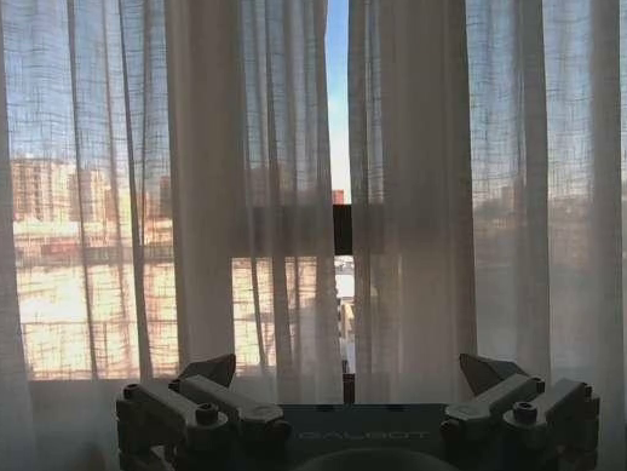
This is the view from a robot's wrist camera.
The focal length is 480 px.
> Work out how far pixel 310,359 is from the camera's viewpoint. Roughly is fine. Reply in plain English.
About 36 inches.
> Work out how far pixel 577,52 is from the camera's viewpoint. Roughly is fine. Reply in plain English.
About 35 inches.
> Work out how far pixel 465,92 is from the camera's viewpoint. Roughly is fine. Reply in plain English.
About 35 inches.
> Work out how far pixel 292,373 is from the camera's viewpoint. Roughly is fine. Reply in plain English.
About 36 inches.
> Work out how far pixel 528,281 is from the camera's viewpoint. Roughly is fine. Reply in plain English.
About 35 inches.
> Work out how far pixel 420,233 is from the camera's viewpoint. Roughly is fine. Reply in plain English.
About 35 inches.
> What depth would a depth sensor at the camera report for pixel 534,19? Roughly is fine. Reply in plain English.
35 inches from the camera.
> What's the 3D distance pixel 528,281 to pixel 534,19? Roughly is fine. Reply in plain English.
The distance is about 19 inches.
